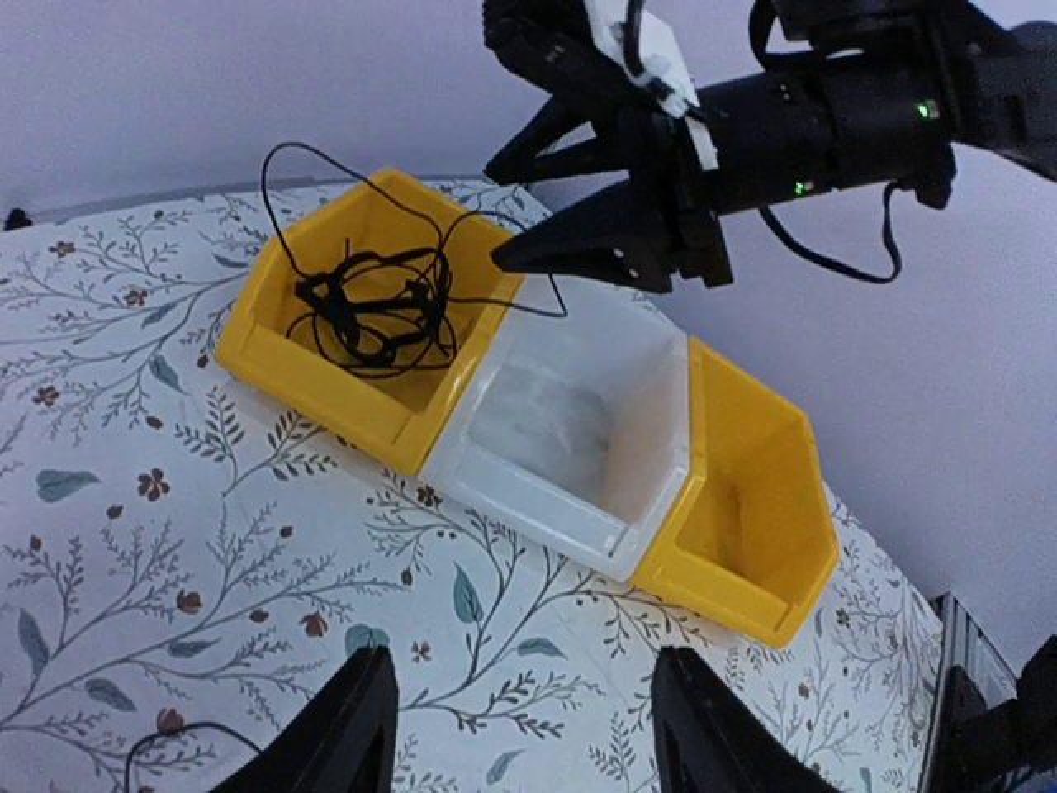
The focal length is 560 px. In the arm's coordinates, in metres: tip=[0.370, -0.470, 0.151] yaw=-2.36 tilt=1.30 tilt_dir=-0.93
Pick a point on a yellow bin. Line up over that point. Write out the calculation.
Yellow bin: pixel (393, 417)
Where the gripper would land: (355, 763)
Error right in the picture ≈ -0.017 m (measured parallel to the ground, though from here the point appears right of the landing spot)
Error up in the picture ≈ 0.149 m
Picture right, in the arm's axes = (cos(yaw), sin(yaw)) = (cos(-2.36), sin(-2.36)) = (-0.710, -0.704)
Picture up, in the arm's axes = (-sin(yaw), cos(yaw)) = (0.704, -0.710)
Move = error right × picture right + error up × picture up = -0.017 × (-0.710, -0.704) + 0.149 × (0.704, -0.710) = (0.117, -0.094) m
Target = tip + move = (0.370, -0.470) + (0.117, -0.094) = (0.487, -0.564) m
Length of the move = √(0.117² + (-0.094)²) = 0.150 m
Lined up before the move (within 0.02 m)? 0.150 ≥ 0.02, so no
